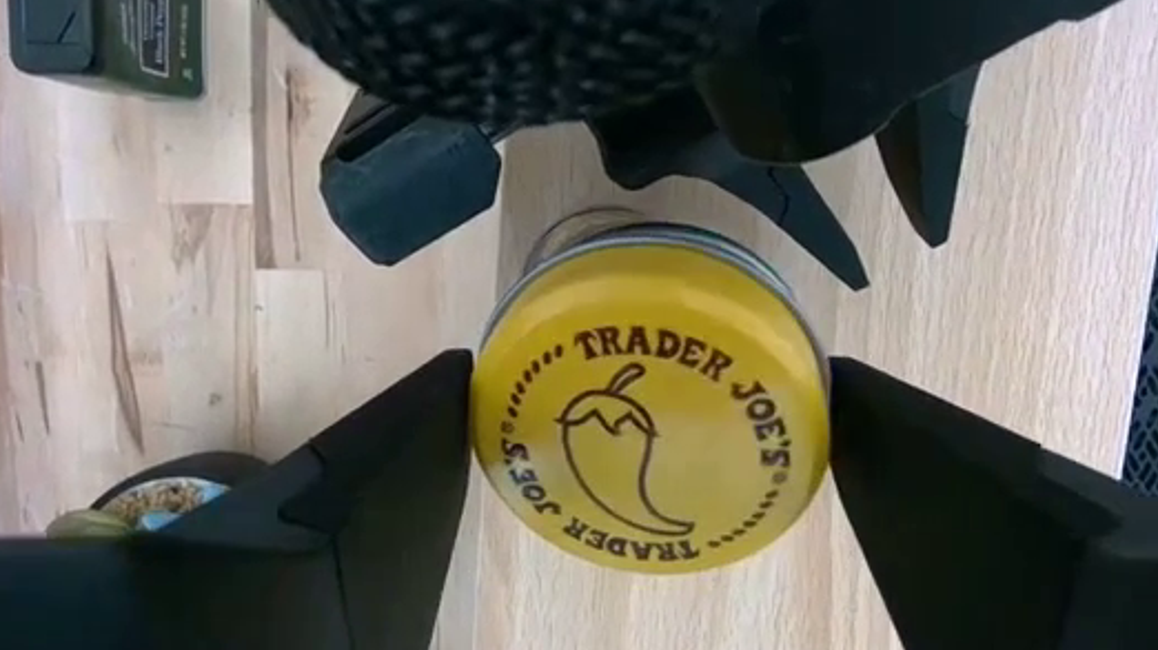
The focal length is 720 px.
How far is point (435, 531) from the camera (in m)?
0.086
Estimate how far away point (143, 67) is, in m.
0.290
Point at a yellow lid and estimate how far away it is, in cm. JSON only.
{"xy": [651, 422], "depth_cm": 9.3}
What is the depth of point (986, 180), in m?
0.208
